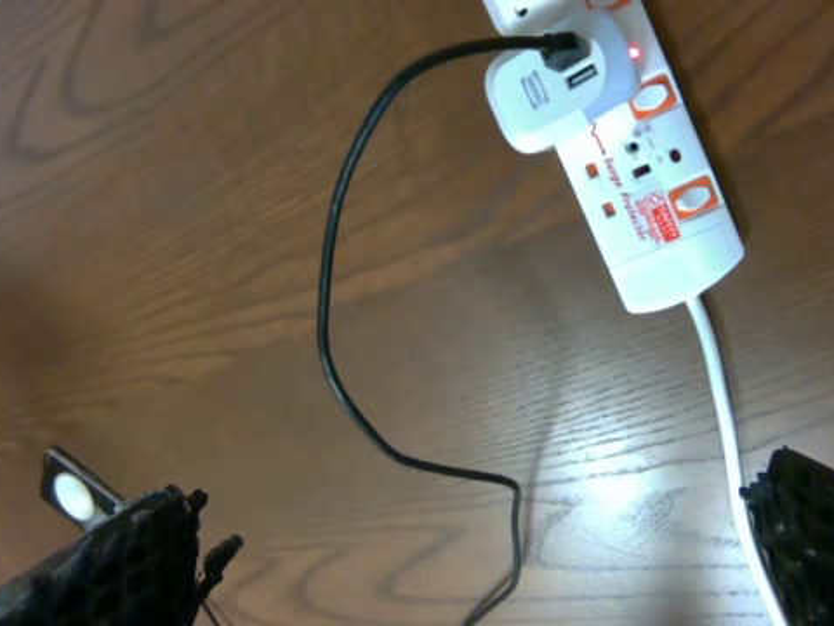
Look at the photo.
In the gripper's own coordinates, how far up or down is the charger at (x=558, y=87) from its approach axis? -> It's 5.7cm up.
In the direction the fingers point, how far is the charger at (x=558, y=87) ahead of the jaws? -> Looks like 20.5cm.
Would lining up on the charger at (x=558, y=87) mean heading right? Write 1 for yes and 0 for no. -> 1
